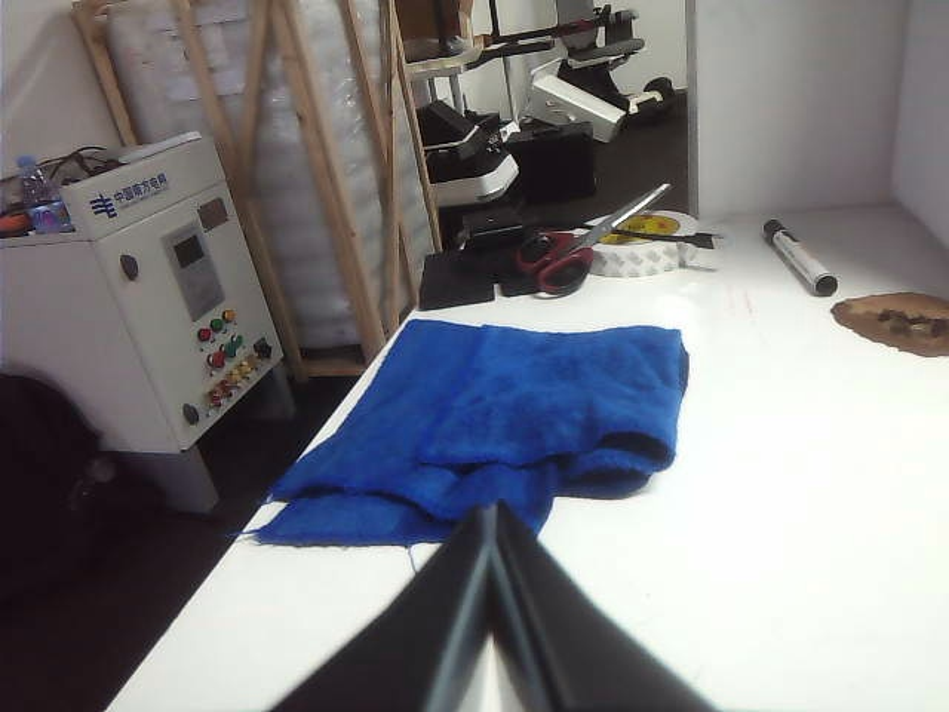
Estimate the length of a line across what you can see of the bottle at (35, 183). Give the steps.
Physical span ≈ 18.0 cm
Endpoints: (24, 157), (56, 231)
Span in pixels = √((56 - 24)² + (231 - 157)²) = 81 px
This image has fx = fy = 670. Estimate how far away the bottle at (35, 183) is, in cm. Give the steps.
Distance = focal length · physical span / span in pixels = 670 · 18.0 / 81 = 148.9 cm
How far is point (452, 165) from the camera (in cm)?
349.2
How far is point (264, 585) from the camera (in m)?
0.354
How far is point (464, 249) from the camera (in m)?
0.661
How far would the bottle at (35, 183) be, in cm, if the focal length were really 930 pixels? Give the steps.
Distance = focal length · physical span / span in pixels = 930 · 18.0 / 81 = 206.7 cm
